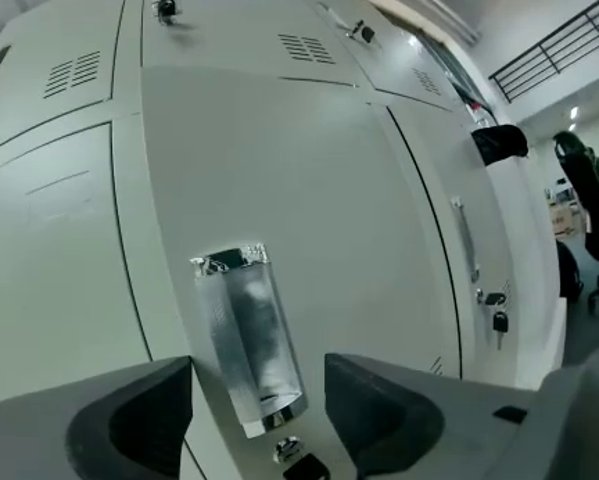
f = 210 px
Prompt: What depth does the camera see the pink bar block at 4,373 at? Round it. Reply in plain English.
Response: No pink bar block in view, so I can't say.

